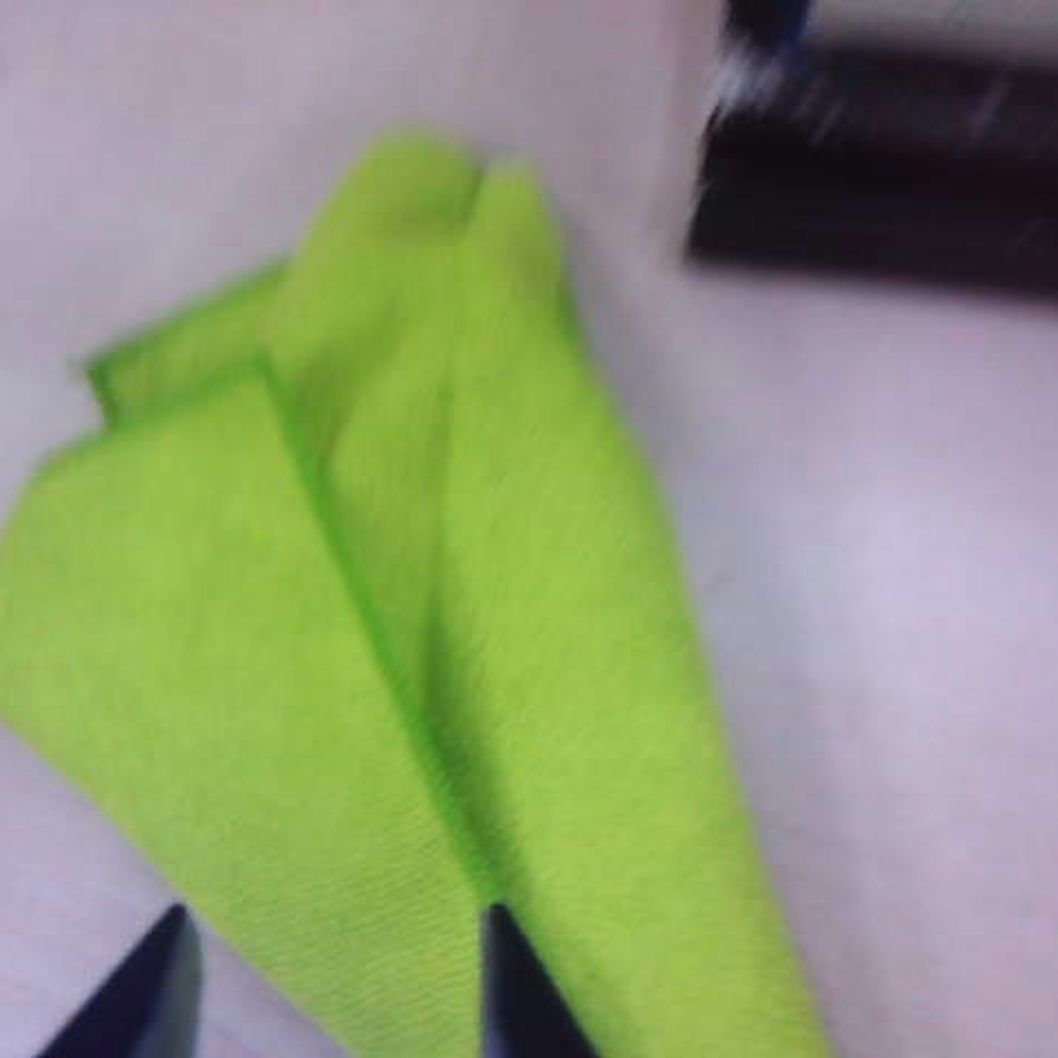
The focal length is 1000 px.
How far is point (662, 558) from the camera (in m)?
0.23
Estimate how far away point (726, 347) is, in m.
0.26
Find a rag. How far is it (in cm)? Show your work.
Position in the image: (378, 706)
Edge pixels: (58, 771), (685, 575)
Apparent span = √((685 − 58)² + (771 − 575)²) = 657 px
Physical span ≈ 15.3 cm
Depth = focal length × physical span / apparent span = 1000 × 15.3 / 657 = 23.3 cm
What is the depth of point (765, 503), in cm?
24.7
